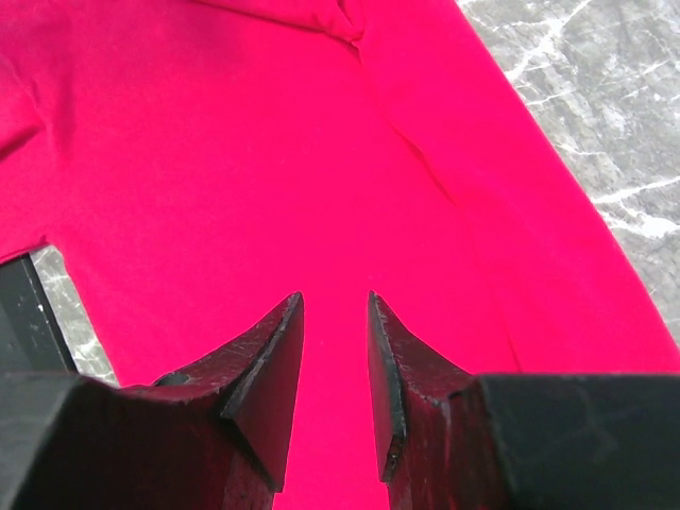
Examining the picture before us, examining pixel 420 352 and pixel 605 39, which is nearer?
pixel 420 352

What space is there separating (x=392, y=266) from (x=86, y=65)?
0.316 meters

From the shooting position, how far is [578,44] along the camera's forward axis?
0.940 ft

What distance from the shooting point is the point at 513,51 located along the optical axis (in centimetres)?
29.4

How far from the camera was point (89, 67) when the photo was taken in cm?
35.7

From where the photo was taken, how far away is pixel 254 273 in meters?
0.317

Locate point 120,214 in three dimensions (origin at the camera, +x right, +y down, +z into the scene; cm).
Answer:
(-18.8, -3.2, 34.3)

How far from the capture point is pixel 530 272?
0.276 metres

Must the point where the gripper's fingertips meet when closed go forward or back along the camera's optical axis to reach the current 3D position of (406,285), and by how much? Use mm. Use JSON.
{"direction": "forward", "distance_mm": 145}

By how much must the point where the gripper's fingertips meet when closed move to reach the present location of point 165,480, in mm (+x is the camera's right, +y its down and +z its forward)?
(-18, 10, -97)

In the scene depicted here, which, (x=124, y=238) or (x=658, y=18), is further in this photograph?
(x=124, y=238)

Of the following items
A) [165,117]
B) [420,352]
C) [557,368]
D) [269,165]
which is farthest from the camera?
[165,117]

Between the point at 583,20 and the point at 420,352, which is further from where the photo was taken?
the point at 583,20

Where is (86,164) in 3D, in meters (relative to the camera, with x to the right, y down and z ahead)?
(-0.222, -0.075, 0.352)

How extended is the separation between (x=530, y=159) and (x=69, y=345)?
388mm

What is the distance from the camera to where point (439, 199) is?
0.293m

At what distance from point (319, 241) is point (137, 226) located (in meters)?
0.154

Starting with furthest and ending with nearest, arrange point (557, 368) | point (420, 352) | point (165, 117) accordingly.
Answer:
point (165, 117) → point (557, 368) → point (420, 352)

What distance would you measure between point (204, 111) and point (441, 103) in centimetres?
18.6

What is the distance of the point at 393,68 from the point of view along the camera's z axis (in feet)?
0.993

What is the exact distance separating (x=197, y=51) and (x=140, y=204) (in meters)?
0.133

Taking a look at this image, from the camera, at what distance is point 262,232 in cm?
31.7

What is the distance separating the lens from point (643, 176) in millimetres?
273

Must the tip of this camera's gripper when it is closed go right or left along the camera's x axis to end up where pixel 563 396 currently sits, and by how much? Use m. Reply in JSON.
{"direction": "right", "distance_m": 0.022}

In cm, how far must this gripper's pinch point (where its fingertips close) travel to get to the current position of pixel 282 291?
16.8

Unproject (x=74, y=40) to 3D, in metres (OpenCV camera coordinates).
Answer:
(-0.239, -0.185, 0.361)

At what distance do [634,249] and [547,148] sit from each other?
0.087 metres
